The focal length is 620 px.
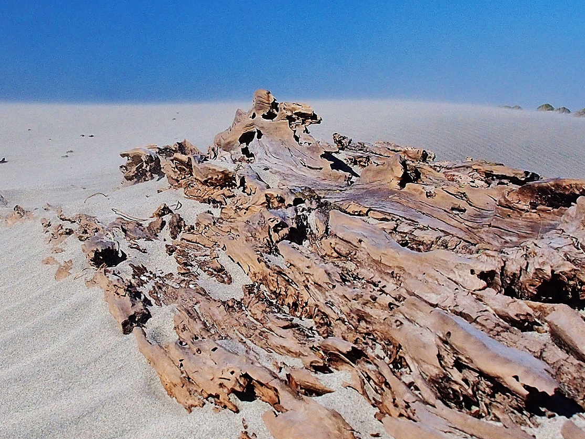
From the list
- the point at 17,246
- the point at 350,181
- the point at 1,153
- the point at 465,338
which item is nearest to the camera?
the point at 465,338

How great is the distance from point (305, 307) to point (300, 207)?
884mm

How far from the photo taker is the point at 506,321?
2.51 m

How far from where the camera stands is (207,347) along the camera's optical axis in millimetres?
2911

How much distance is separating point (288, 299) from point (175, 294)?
29.9 inches

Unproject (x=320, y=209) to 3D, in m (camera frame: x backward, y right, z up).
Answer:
(-3.73, 0.16, 0.06)

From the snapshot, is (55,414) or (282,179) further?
(282,179)

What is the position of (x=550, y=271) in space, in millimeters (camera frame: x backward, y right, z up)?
(-2622, 1049, -212)

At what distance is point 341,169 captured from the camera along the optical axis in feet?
15.2

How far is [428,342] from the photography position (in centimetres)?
234

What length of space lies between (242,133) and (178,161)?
675mm

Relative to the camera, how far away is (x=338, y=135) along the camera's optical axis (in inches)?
220

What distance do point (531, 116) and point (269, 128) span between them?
10.9m

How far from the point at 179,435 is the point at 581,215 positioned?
6.57ft

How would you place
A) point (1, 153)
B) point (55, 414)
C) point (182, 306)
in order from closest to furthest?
point (55, 414), point (182, 306), point (1, 153)

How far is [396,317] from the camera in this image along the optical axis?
2578 mm

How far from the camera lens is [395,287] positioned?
283 cm

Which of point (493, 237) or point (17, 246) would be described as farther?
point (17, 246)

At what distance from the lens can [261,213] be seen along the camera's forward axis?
12.3 ft

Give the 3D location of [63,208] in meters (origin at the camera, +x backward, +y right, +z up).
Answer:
(-5.60, -2.14, 0.10)

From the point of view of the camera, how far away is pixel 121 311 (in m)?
3.45

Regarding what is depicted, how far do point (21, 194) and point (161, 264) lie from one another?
342cm

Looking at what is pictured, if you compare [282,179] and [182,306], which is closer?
[182,306]
